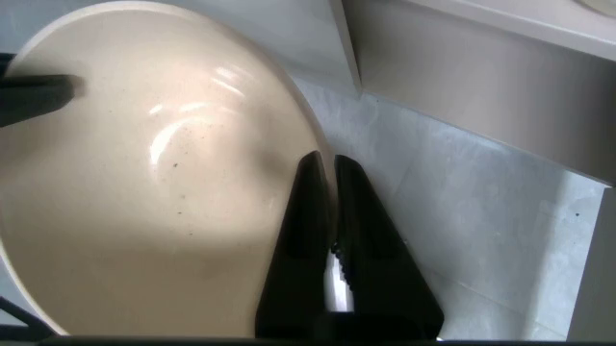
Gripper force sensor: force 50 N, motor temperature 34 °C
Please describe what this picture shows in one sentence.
A round, cream-coloured dish with a few dark specks is seen at close range with black gripper fingers at its rim, while pale furniture and a grey surface are visible behind it.
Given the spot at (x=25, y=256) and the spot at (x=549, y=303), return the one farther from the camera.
The spot at (x=549, y=303).
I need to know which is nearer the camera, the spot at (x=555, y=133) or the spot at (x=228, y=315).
The spot at (x=228, y=315).
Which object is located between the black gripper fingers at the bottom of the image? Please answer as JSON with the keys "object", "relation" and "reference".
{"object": "rim of the cream-coloured dish", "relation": "between", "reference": "black gripper fingers"}
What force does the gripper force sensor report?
The gripper force sensor reports a force of 50 N.
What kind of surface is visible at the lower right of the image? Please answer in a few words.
A smooth grey surface.
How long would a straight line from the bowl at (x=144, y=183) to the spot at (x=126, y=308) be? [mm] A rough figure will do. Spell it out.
Sixty-eight millimetres.
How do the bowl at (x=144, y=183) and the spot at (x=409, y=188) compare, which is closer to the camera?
The bowl at (x=144, y=183).
